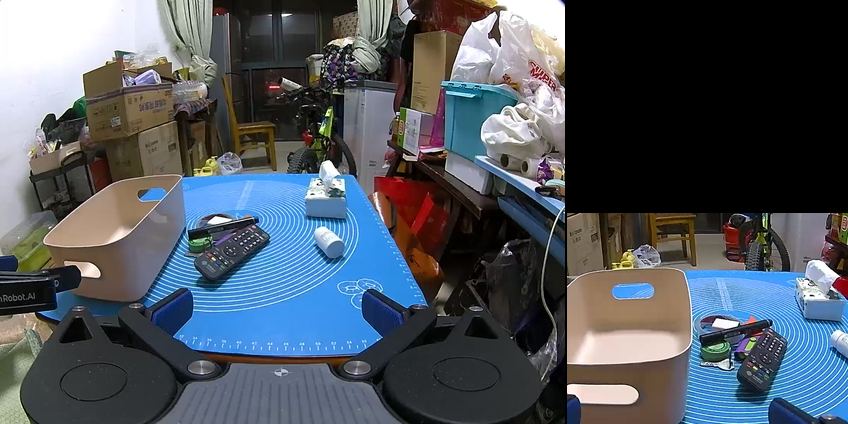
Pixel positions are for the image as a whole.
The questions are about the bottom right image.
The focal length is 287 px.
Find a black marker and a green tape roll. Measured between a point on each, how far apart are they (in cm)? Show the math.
Black marker: pixel (736, 331), depth ≈ 49.3 cm
Green tape roll: pixel (715, 351), depth ≈ 46.8 cm
Gap across the image ≈ 5.1 cm
Depth gap = 49.3 − 46.8 = 2.5 cm
Straight-line distance = √(gap across the image² + depth gap²) = √(5.1² + 2.5²) = 5.7 cm
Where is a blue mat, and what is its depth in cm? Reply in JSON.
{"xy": [811, 379], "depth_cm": 41.6}
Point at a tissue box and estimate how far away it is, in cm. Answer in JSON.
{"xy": [819, 300], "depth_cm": 56.2}
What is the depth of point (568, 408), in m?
0.117
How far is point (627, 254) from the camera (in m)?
2.016
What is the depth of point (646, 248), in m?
2.161
